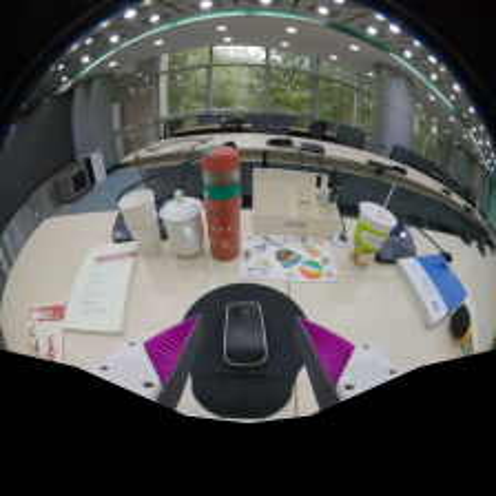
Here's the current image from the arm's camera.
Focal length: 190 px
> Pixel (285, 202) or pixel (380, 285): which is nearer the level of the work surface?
Pixel (380, 285).
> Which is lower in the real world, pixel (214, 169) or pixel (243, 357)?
Pixel (243, 357).
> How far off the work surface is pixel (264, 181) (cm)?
9.7 cm.
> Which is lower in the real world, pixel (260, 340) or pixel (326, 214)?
Pixel (260, 340).
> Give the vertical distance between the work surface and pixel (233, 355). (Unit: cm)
2.5 cm.
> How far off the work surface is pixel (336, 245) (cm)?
0.0 cm.
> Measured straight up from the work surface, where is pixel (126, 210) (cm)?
13.5 cm.
